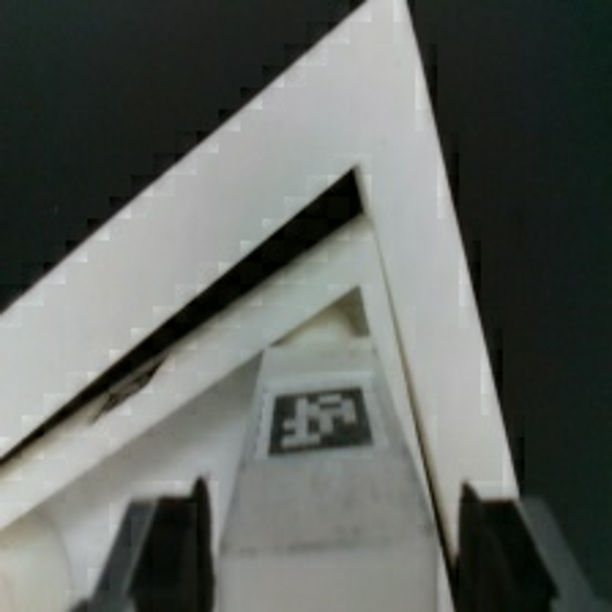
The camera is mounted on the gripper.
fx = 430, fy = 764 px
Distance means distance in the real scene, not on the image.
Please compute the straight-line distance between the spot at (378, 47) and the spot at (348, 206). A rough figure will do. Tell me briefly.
Roughly 34 mm.
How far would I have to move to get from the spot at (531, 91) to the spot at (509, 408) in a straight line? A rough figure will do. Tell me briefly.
About 60 mm.
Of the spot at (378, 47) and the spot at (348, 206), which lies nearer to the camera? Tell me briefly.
Looks like the spot at (378, 47).
